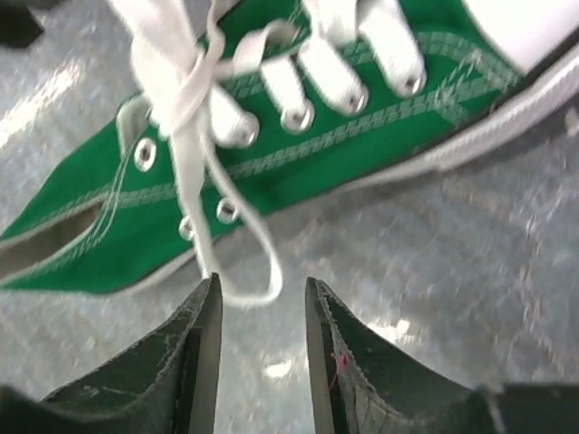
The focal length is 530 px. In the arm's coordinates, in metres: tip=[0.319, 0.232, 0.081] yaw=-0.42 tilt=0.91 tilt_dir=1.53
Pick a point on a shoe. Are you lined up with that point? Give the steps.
Shoe: at (431, 24)
Where the gripper would land if it went straight down: (338, 265)
Offset right in the picture ≈ 0.043 m
Offset up in the picture ≈ 0.076 m
Picture right, in the arm's axes = (cos(yaw), sin(yaw)) = (cos(-0.42), sin(-0.42)) = (0.913, -0.408)
Picture up, in the arm's axes = (-sin(yaw), cos(yaw)) = (0.408, 0.913)
Move = offset right · picture right + offset up · picture up = 0.043 · (0.913, -0.408) + 0.076 · (0.408, 0.913) = (0.070, 0.052) m
Goal = tip + move = (0.319, 0.232) + (0.070, 0.052) = (0.389, 0.284) m
Length of the move = √(0.070² + 0.052²) = 0.087 m
Lined up (within 0.02 m)? 0.087 ≥ 0.02, so no
